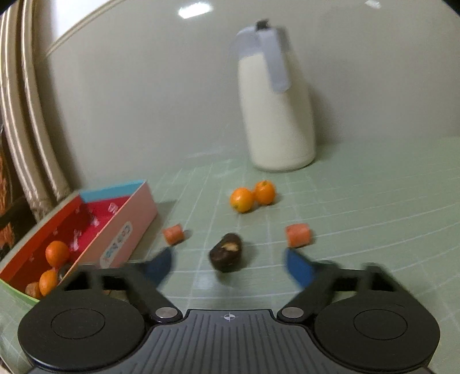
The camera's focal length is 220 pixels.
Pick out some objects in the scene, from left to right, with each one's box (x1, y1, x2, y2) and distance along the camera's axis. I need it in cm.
- pink cardboard box: [0, 181, 157, 303]; 24.1 cm
- small orange fruit: [45, 241, 70, 269]; 22.4 cm
- orange carrot piece: [162, 224, 185, 245]; 24.7 cm
- dark brown mushroom: [209, 233, 242, 272]; 18.9 cm
- small orange fruit: [230, 188, 254, 213]; 27.0 cm
- white thermos jug: [236, 20, 315, 171]; 31.1 cm
- small orange fruit: [253, 180, 276, 205]; 27.5 cm
- orange carrot piece: [285, 223, 311, 248]; 19.6 cm

